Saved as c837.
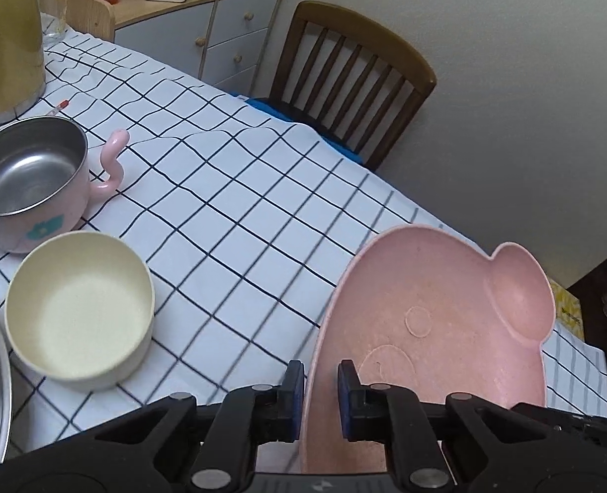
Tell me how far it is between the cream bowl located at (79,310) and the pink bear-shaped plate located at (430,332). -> approx. 258 millimeters
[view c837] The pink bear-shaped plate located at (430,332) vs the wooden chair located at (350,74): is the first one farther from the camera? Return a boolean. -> false
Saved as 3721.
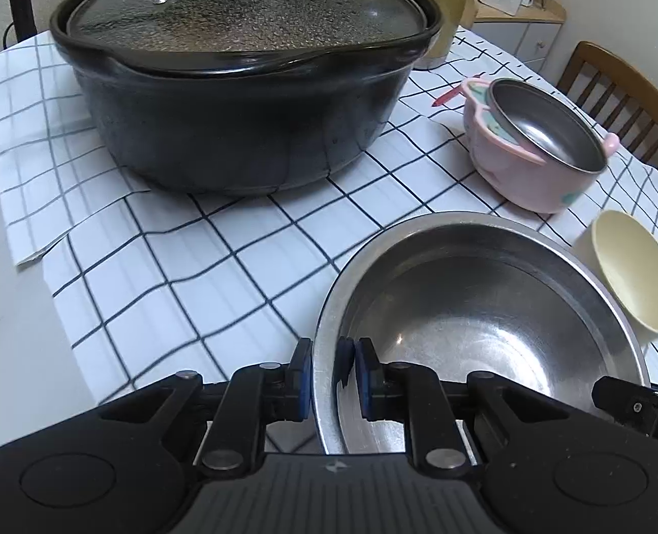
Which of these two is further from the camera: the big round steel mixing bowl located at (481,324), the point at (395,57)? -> the big round steel mixing bowl located at (481,324)
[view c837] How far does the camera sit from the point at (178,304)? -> approx. 290 millimeters
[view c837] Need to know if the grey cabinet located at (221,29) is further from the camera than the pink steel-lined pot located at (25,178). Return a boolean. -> true
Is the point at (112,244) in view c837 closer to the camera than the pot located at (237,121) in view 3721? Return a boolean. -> false
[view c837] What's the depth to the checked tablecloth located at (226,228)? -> approx. 349 millimeters
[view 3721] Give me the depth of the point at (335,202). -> approx. 266 millimeters
